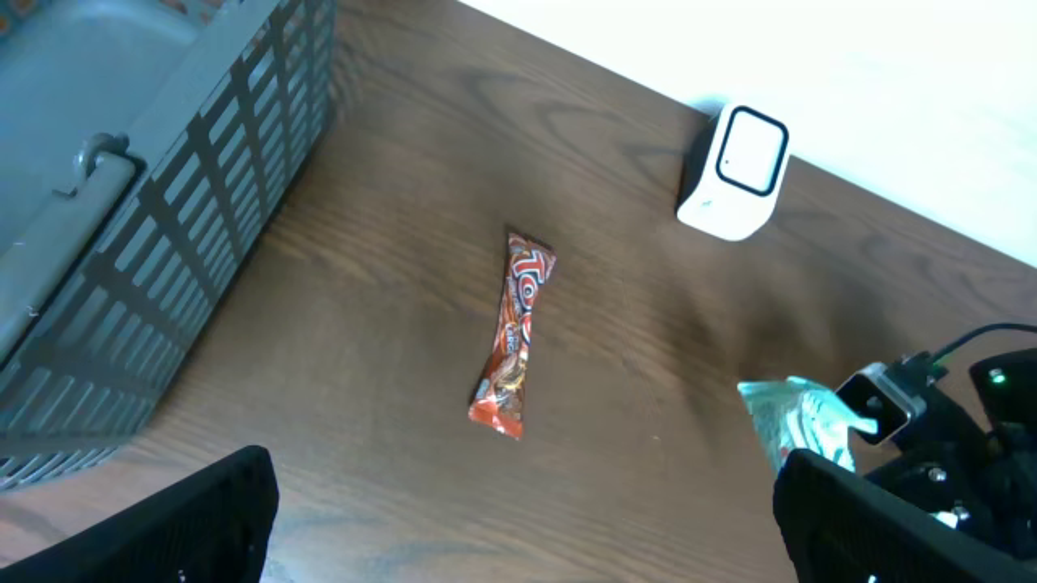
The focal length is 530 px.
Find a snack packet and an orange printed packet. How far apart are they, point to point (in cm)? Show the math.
Snack packet: pixel (798, 410), depth: about 29.4 cm
Orange printed packet: pixel (495, 410), depth: about 45.4 cm
Gap in the image plane: about 18.2 cm
Depth gap = 45.4 - 29.4 = 16.0 cm
Straight-line distance = sqrt(gap in the image plane^2 + depth gap^2) = sqrt(18.2^2 + 16.0^2) = 24.2 cm
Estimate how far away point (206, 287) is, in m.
0.346
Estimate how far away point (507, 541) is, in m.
0.435
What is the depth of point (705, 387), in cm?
53.1
